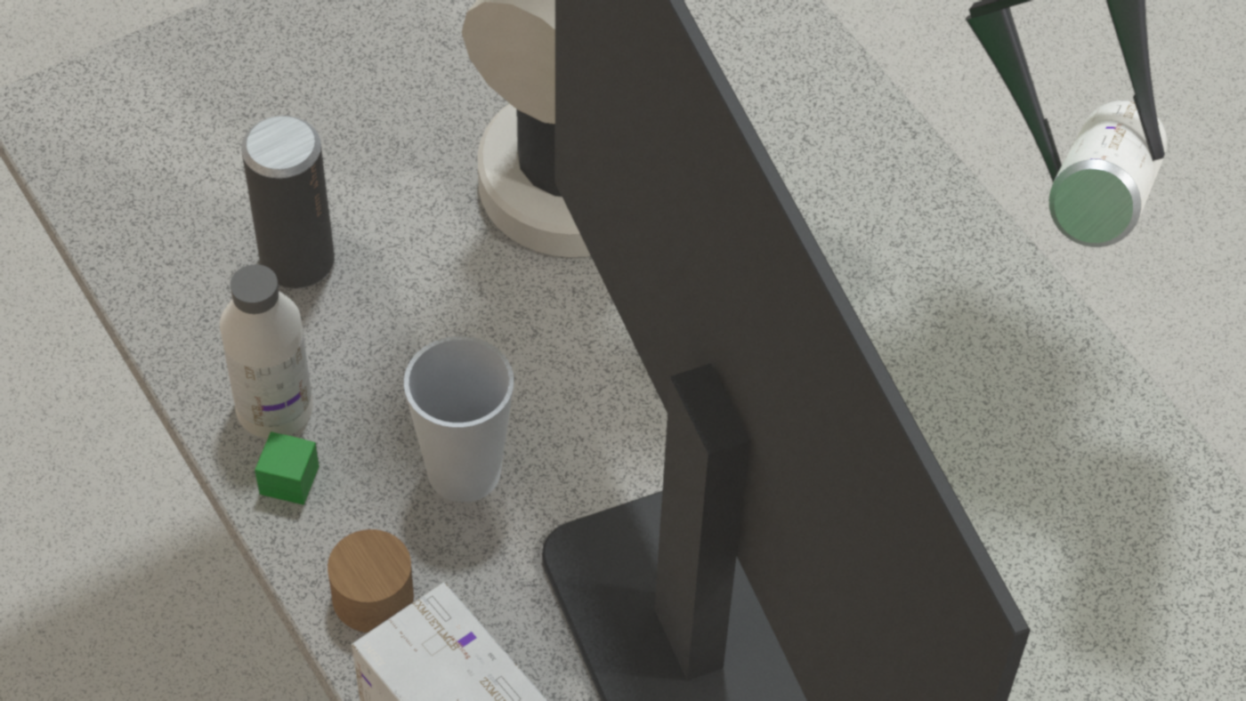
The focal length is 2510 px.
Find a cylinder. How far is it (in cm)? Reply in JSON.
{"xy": [369, 578], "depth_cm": 159.6}
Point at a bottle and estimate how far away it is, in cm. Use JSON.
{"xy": [265, 355], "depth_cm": 162.1}
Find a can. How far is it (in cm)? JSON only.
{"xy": [288, 200], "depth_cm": 168.6}
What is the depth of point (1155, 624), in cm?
163.6
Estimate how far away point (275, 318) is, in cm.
161.3
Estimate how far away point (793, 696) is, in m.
1.590
